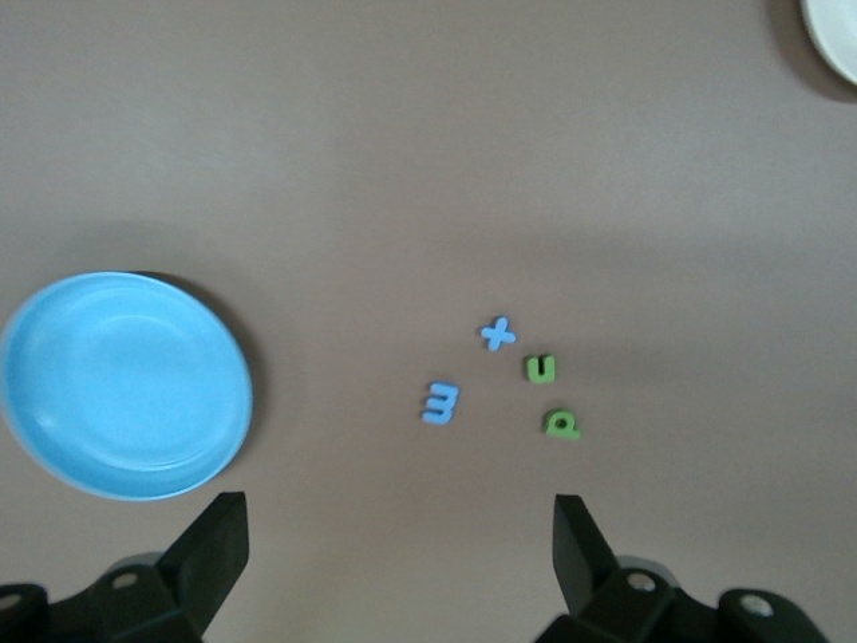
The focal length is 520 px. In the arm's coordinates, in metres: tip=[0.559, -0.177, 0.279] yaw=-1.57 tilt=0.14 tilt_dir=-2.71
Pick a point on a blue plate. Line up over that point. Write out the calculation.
Blue plate: pixel (126, 391)
Spot straight below the gripper: (401, 329)
Offset right in the picture ≈ -0.236 m
Offset up in the picture ≈ -0.048 m
Picture right, in the arm's axes = (cos(yaw), sin(yaw)) = (cos(-1.57), sin(-1.57)) = (0.001, -1.000)
Picture up, in the arm's axes = (-sin(yaw), cos(yaw)) = (1.000, 0.001)
Move = offset right · picture right + offset up · picture up = -0.236 · (0.001, -1.000) + (-0.048) · (1.000, 0.001) = (-0.048, 0.236) m
New position = tip + move = (0.559, -0.177) + (-0.048, 0.236) = (0.511, 0.059) m
Length of the move = √((-0.048)² + 0.236²) = 0.241 m
Already lined up (within 0.02 m)? 0.241 ≥ 0.02, so no
